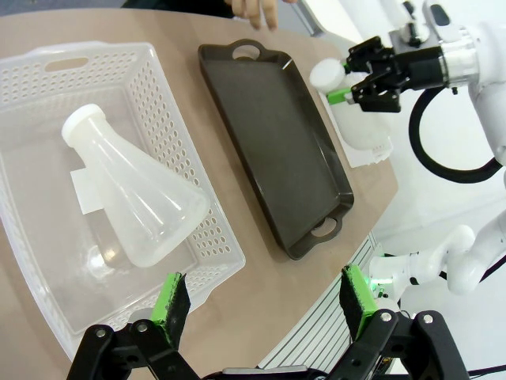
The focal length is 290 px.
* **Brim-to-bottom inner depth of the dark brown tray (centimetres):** 2.4
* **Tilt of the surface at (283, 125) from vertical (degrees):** 90
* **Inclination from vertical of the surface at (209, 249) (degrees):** 7
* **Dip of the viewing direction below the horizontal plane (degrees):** 44
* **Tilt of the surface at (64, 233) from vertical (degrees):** 90
